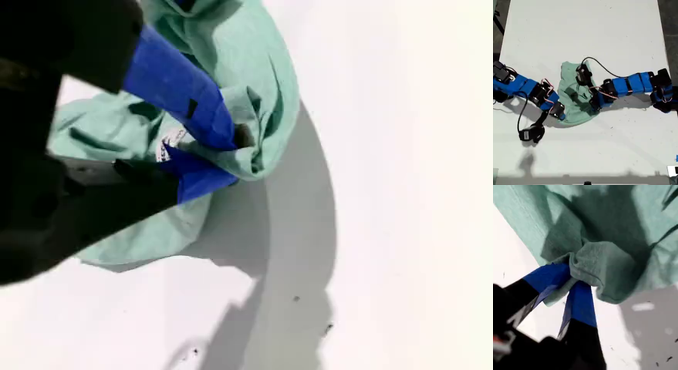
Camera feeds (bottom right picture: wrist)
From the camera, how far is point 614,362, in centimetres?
The camera is 24.0 centimetres from point 614,362.
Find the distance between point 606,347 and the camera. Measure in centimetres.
About 23.4 centimetres from the camera.
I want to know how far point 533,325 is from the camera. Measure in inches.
It's roughly 11.5 inches from the lens.
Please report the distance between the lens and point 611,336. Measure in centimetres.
I'd say 22.4 centimetres.
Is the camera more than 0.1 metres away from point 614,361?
Yes.
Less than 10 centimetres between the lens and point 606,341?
No.
